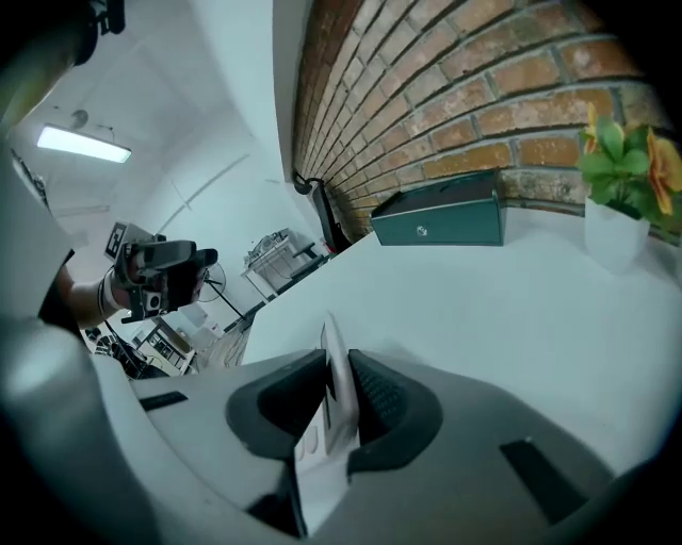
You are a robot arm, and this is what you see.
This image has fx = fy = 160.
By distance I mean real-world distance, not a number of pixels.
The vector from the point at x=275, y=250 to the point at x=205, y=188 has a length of 168 cm.
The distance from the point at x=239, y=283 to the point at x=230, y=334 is 101 cm.
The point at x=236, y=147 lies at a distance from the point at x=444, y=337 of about 324 cm.
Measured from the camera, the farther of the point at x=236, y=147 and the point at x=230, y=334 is the point at x=230, y=334.
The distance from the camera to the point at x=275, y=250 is 206 cm.
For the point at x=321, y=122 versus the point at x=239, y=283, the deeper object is the point at x=239, y=283.
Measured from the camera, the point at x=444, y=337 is 13 cm away.
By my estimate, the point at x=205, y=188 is 199 cm from the camera.
